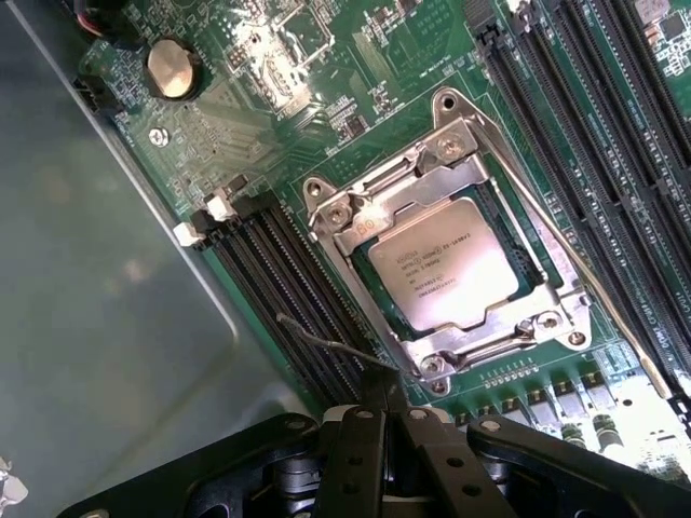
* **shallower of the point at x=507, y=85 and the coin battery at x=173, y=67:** the point at x=507, y=85
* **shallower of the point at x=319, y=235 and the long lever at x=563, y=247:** the long lever at x=563, y=247
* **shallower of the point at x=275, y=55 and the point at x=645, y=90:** the point at x=645, y=90
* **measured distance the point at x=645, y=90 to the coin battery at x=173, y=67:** 154 mm
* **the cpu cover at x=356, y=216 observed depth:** 151 mm
